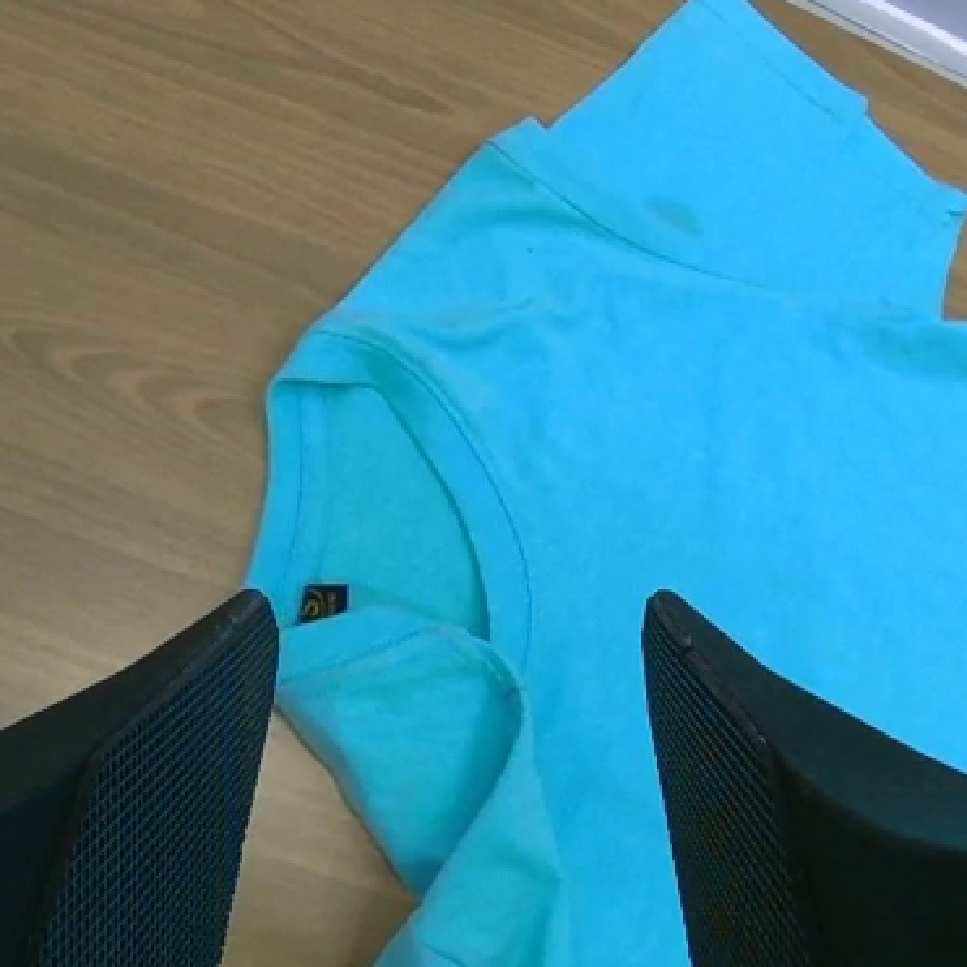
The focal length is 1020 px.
Question: Which vertical line of a 3x3 composition grid lies closer to the small dark tag at (327, 603): right or left?
Answer: Left.

Question: If I tell the robot to shift its gripper rightward in the camera frame, will that help it reach the small dark tag at (327, 603)?
Answer: No.

Question: If the image were rotated by four quarter turns, would the spread turquoise cloth t-shirt at (751, 452) sit on the right or left?
Answer: Right.

Question: Which side border of the image, right or left, has less space between it and the spread turquoise cloth t-shirt at (751, 452)?
Answer: Right.

